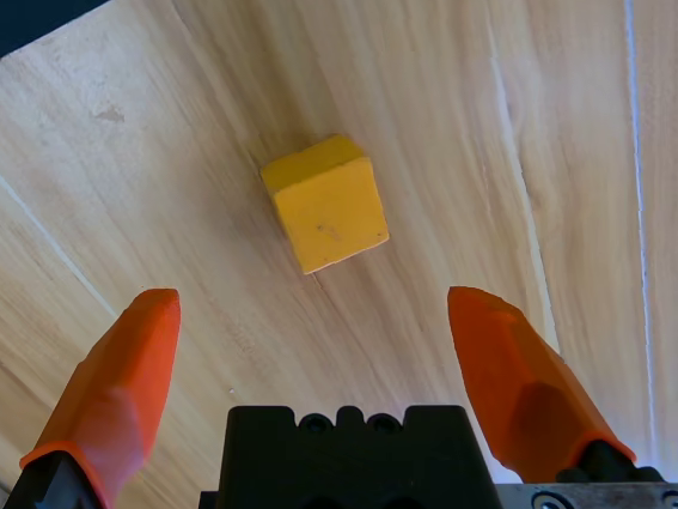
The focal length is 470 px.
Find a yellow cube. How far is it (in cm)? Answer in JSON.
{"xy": [322, 187], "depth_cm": 18.4}
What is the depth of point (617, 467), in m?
0.086
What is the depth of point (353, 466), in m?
0.072
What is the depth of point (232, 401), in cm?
27.1
